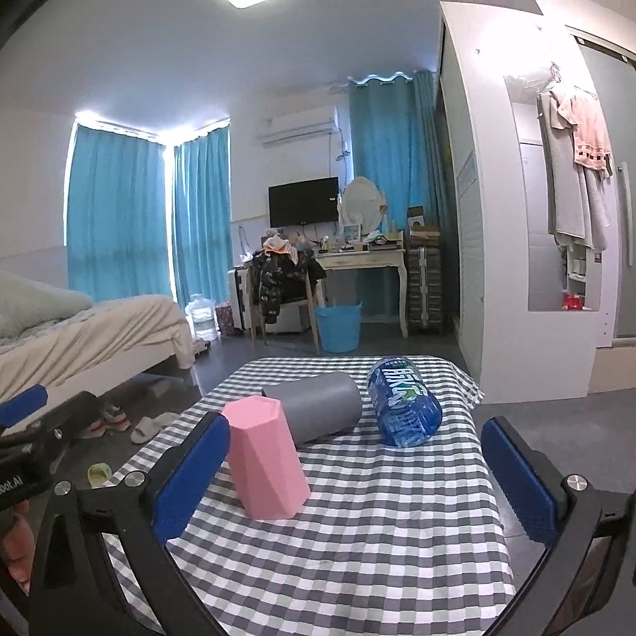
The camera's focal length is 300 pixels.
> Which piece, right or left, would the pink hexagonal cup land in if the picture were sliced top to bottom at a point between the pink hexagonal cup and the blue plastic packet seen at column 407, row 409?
left
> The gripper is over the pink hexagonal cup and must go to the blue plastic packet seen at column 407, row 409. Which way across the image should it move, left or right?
right
